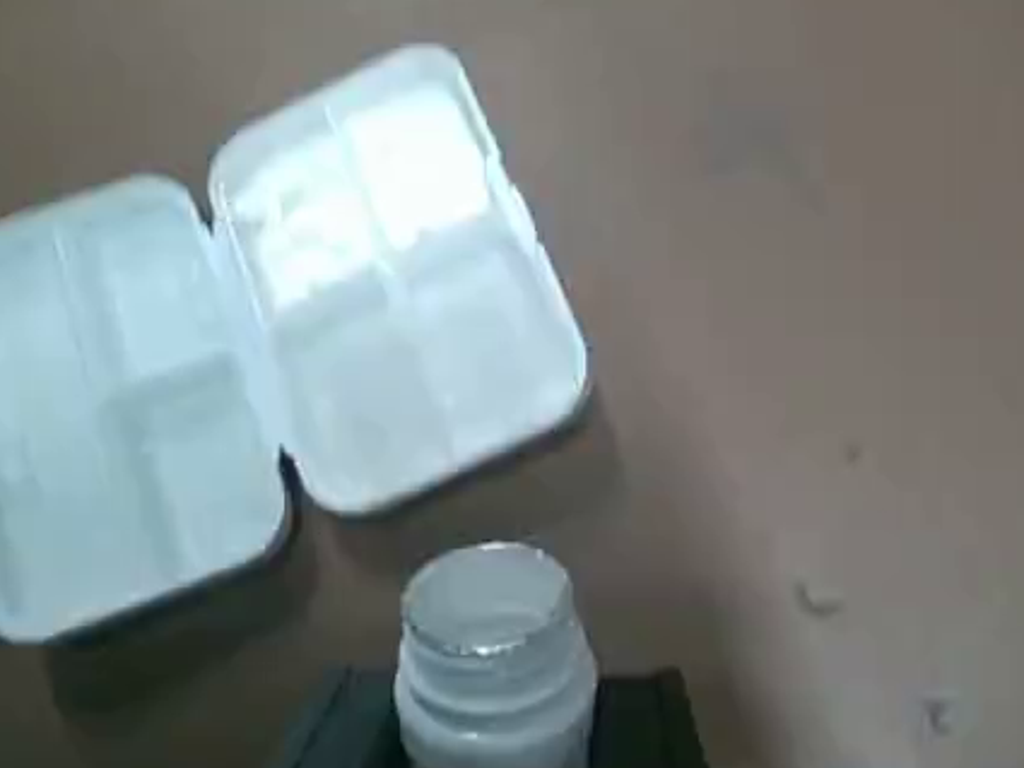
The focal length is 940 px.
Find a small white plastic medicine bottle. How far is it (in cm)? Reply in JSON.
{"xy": [487, 668], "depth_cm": 12.1}
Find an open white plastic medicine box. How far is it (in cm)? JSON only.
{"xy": [244, 405], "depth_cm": 23.0}
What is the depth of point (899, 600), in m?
0.21
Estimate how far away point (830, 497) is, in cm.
22.3
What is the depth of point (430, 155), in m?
0.24
